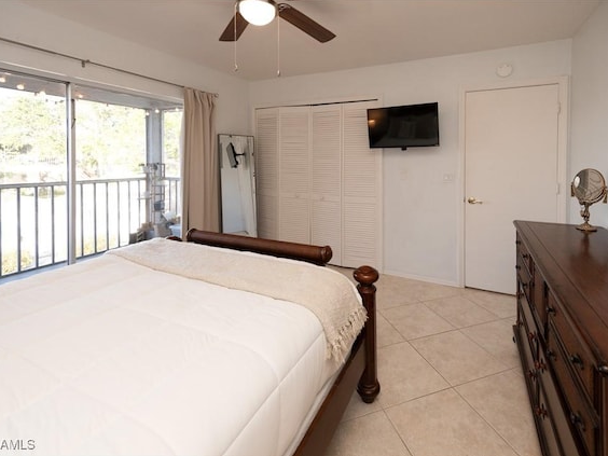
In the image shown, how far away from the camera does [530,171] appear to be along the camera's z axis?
337 cm

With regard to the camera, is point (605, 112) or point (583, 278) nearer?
point (583, 278)

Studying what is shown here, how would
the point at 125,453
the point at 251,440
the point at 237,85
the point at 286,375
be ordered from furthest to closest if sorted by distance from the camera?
the point at 237,85
the point at 286,375
the point at 251,440
the point at 125,453

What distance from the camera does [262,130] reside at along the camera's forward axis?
187 inches

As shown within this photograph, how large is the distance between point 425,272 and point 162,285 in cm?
311

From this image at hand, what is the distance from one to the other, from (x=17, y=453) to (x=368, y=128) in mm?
3910

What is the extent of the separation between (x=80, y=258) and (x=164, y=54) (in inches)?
95.1

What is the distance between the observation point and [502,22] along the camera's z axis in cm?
280

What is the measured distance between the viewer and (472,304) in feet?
11.1

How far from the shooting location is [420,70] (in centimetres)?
378

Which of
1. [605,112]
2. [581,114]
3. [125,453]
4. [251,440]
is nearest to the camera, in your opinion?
[125,453]

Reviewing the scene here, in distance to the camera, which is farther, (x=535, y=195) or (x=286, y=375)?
(x=535, y=195)

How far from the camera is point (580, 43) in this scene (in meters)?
2.88

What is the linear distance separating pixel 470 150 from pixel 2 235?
15.4ft

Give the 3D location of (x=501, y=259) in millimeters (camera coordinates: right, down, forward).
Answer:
(1997, 315, 3590)

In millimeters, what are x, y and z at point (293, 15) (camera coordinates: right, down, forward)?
(-60, -1264, 2119)

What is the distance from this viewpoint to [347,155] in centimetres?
426

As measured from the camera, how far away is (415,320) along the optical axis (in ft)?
10.0

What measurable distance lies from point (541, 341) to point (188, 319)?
1.50 metres

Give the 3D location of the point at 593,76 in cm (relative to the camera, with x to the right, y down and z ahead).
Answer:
(210, -110, 257)

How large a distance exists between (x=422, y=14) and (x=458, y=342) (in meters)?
2.47

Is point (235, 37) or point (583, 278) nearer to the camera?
point (583, 278)

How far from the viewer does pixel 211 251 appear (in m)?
2.14
